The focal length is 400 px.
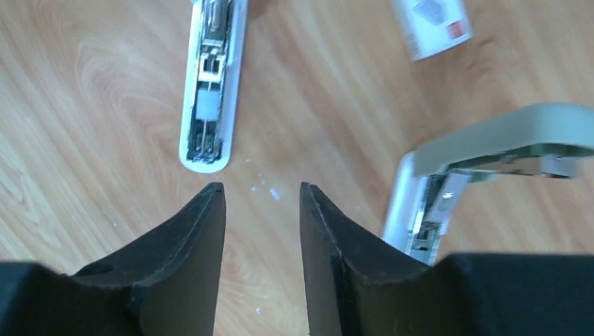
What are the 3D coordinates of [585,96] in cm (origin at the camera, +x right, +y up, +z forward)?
(18.2, 4.6, 26.8)

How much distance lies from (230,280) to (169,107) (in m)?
0.116

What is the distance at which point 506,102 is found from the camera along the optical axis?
26.1cm

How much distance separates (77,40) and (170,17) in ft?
0.180

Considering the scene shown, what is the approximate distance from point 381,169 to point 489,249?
94 millimetres

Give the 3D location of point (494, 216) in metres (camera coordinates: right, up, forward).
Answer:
(0.128, -0.032, 0.277)

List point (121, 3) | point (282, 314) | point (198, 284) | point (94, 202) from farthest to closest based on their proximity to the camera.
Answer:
point (282, 314)
point (94, 202)
point (121, 3)
point (198, 284)

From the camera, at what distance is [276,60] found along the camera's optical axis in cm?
23.5

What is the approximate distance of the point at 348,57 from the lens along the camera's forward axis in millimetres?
241

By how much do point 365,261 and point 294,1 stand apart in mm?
189

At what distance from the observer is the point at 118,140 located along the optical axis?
0.760 feet

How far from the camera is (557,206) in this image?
28.2 centimetres

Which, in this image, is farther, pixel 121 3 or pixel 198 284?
pixel 121 3

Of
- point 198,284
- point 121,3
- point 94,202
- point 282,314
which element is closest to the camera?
point 198,284

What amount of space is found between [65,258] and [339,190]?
176 millimetres

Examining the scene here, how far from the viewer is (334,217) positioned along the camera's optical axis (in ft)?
0.354

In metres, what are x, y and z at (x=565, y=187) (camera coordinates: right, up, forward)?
(0.175, -0.012, 0.280)

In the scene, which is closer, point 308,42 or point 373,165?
point 308,42

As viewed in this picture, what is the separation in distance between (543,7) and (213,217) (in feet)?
0.808

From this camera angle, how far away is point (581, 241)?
0.951ft

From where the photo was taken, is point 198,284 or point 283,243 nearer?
point 198,284

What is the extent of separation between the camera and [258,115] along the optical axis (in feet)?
0.790

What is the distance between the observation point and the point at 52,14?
0.212 m
